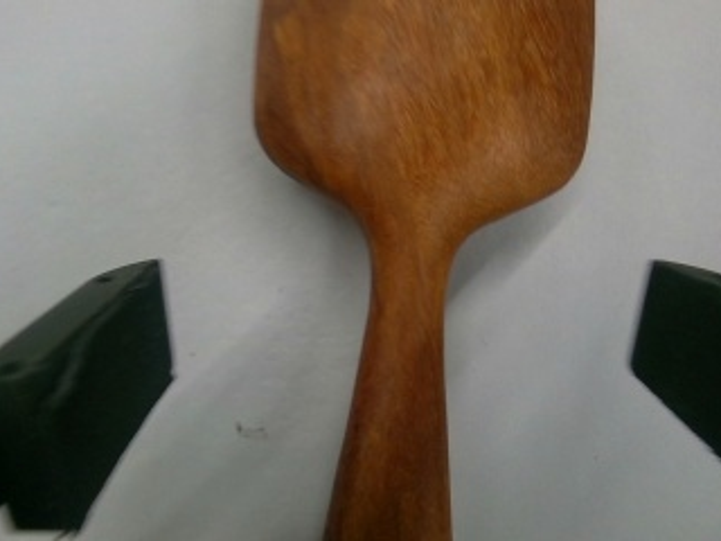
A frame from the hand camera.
[request] Where in the image do you see the handle, and how far from the camera (in inches)?
[reply] (397, 395), 4 in
